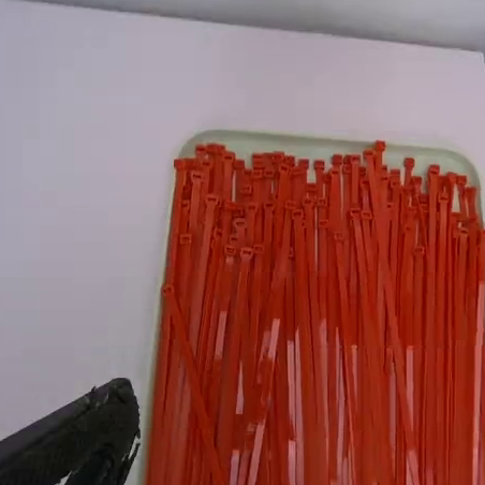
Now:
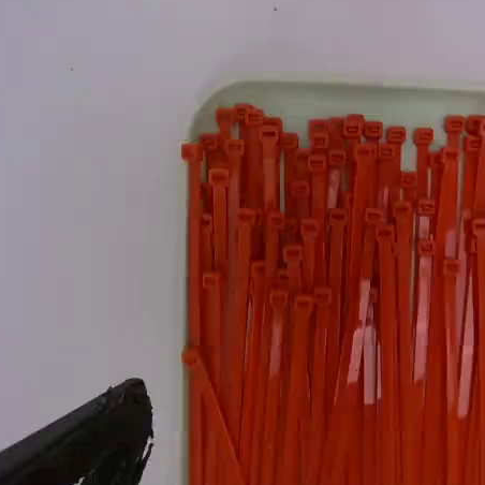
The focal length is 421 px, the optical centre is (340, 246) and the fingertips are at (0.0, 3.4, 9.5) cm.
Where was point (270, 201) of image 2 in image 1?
[227, 195]
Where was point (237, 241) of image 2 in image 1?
[205, 215]
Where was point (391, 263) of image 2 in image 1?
[301, 232]
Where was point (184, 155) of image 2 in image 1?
[175, 165]
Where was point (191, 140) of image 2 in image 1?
[180, 157]
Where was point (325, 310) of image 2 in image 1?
[260, 256]
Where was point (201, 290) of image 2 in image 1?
[178, 245]
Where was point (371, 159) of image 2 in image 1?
[289, 173]
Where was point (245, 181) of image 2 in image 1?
[211, 184]
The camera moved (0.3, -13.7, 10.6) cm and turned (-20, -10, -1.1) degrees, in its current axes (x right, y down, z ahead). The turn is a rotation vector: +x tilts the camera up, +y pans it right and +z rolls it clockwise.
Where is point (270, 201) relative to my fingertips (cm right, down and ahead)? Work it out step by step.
In image 1: (227, 195)
Lens distortion: small
Without the rotation = (227, 195) rotated by (20, 10, 1.1) degrees = (298, 35)
Disparity in y = 35 - 201 = -166 px
Pixels from centre = 35 - 246 = -211 px
Depth = (focal length * move down - pixels from centre * move ahead) / disparity = (421 * (-13.7) - (-211) * 10.6) / (-166) = (-5767.7 - (-2236.6)) / (-166) = -3531.1 / (-166) = 21.3 cm
Right of the camera = (x - centre x) * depth / focal length = (270 - 340) * 21.3 / 421 = -3.5 cm
Down from the camera = (y - centre y) * depth / focal length = (201 - 246) * 21.3 / 421 = -2.3 cm
Offset = (right, down, depth) - fingertips = (-3.5, -2.3, 21.3) - (0.0, 3.4, 9.5) = (-3.5, -5.7, 11.8) cm
Would the fingertips close on that exact spot? no
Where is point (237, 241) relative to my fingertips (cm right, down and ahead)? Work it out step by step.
In image 1: (205, 215)
Lens distortion: small
Without the rotation = (205, 215) rotated by (20, 10, 1.1) degrees = (277, 59)
Disparity in y = 59 - 241 = -182 px
Pixels from centre = 59 - 246 = -187 px
Depth = (focal length * move down - pixels from centre * move ahead) / disparity = (421 * (-13.7) - (-187) * 10.6) / (-182) = (-5767.7 - (-1982.2)) / (-182) = -3785.5 / (-182) = 20.8 cm
Right of the camera = (x - centre x) * depth / focal length = (237 - 340) * 20.8 / 421 = -5.1 cm
Down from the camera = (y - centre y) * depth / focal length = (241 - 246) * 20.8 / 421 = -0.2 cm
Offset = (right, down, depth) - fingertips = (-5.1, -0.2, 20.8) - (0.0, 3.4, 9.5) = (-5.1, -3.6, 11.3) cm
Would the fingertips close on that exact spot? no
